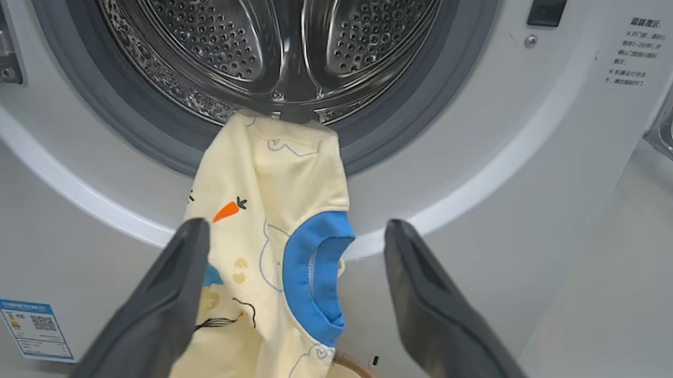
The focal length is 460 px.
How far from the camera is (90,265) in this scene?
0.435 meters

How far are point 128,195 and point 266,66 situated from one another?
17.5 centimetres

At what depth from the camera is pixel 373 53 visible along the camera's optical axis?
380mm

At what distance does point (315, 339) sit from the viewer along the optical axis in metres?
0.420

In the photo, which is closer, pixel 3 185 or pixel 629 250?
pixel 3 185

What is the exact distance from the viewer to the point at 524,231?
1.352 feet

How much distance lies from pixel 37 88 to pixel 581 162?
43.3 centimetres

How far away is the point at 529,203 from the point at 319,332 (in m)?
0.212

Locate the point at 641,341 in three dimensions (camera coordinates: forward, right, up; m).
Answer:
(0.698, 0.439, -0.220)

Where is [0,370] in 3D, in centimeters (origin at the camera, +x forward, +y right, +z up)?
(54.6, -42.6, -23.2)

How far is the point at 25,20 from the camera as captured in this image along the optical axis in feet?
1.000

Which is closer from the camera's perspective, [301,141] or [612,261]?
[301,141]

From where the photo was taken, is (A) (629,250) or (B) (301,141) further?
(A) (629,250)

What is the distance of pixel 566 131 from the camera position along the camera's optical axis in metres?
0.352

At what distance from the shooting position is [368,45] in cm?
37.9

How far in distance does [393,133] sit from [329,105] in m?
0.068

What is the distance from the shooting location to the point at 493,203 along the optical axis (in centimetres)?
39.2

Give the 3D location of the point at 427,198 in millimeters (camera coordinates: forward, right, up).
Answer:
(410, 79, -8)

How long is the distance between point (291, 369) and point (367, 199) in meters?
0.167

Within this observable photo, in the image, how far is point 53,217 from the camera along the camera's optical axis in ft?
1.298

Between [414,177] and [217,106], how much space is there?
19.2 cm
